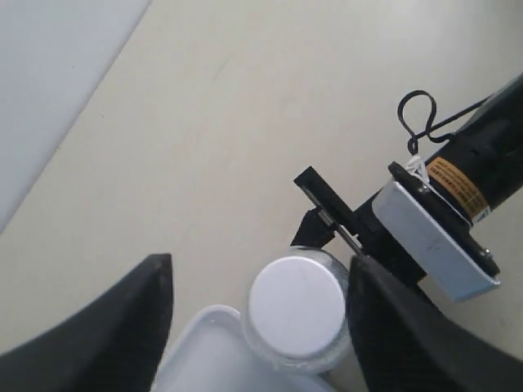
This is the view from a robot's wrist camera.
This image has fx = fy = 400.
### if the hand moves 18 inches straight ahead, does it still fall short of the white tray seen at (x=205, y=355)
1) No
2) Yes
1

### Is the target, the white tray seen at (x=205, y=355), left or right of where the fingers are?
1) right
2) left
2

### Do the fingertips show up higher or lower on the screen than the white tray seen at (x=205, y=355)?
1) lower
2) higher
2

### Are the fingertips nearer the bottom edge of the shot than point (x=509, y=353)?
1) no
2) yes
1

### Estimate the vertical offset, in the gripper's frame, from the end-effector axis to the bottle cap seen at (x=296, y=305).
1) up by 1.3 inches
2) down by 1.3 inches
2

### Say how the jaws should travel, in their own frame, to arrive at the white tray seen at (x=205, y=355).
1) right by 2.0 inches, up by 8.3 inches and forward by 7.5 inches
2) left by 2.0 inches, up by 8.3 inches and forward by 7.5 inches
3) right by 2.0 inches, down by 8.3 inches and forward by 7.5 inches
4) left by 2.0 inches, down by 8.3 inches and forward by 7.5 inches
4

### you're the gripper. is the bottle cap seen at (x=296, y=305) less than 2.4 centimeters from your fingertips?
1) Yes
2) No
2

